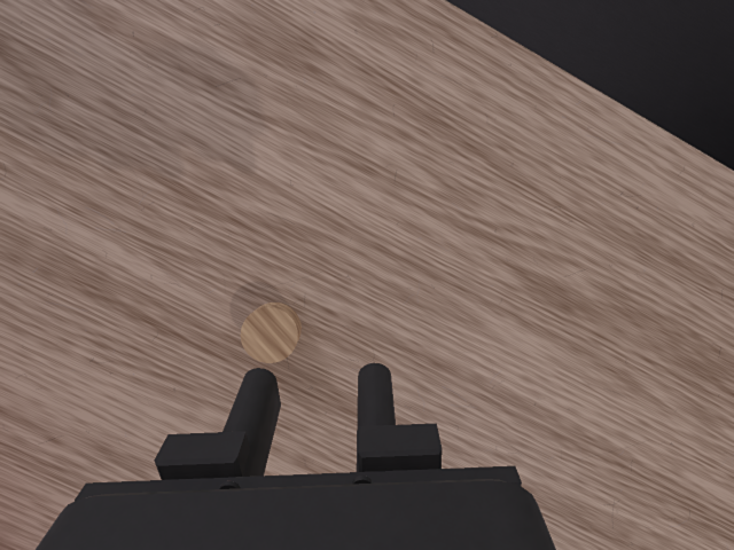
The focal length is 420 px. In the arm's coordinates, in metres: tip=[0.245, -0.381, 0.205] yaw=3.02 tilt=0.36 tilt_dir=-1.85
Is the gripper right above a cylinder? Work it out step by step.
Cylinder: pixel (271, 332)
Going straight down, the gripper lands at: (331, 316)
Error right in the picture ≈ -0.040 m
Error up in the picture ≈ -0.005 m
Picture right, in the arm's axes = (cos(yaw), sin(yaw)) = (cos(3.02), sin(3.02)) = (-0.993, 0.121)
Picture up, in the arm's axes = (-sin(yaw), cos(yaw)) = (-0.121, -0.993)
Move = error right · picture right + error up · picture up = -0.040 · (-0.993, 0.121) + (-0.005) · (-0.121, -0.993) = (0.040, 0.000) m
Goal = tip + move = (0.245, -0.381) + (0.040, 0.000) = (0.285, -0.381) m
Length of the move = √(0.040² + 0.000²) = 0.040 m
Lined up (within 0.02 m)? 0.040 ≥ 0.02, so no
